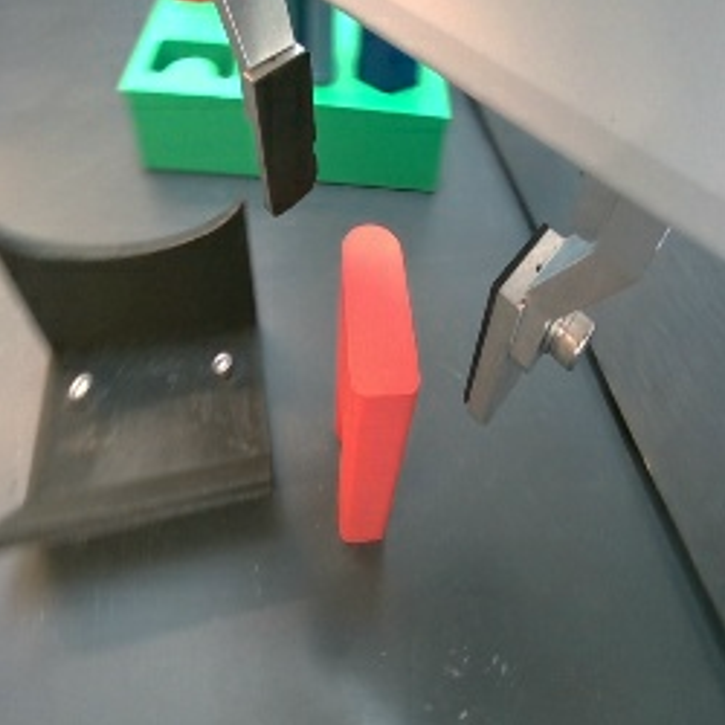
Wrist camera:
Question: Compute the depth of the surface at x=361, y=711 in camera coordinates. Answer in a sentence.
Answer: From the look of it, the surface at x=361, y=711 is 7.6 inches from the camera.

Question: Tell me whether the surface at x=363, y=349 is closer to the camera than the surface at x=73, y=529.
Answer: Yes

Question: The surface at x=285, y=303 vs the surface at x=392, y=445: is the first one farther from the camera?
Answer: Yes

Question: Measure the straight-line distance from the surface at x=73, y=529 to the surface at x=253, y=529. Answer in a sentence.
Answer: The segment joining the surface at x=73, y=529 and the surface at x=253, y=529 has a length of 3.1 inches.

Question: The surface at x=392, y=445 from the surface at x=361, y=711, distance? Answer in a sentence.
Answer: The Euclidean distance from the surface at x=392, y=445 to the surface at x=361, y=711 measures 3.7 inches.

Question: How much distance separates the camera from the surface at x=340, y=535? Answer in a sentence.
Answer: The distance from the camera to the surface at x=340, y=535 is 8.9 inches.

